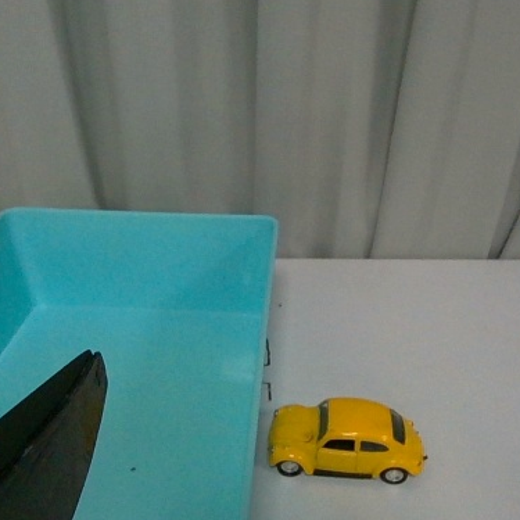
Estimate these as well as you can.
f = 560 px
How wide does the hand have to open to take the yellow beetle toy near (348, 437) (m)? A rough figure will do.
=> Approx. 0.05 m.
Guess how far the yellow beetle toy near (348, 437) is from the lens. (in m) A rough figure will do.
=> Approx. 0.36 m.
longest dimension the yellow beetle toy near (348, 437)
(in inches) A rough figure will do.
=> Approx. 4 in.
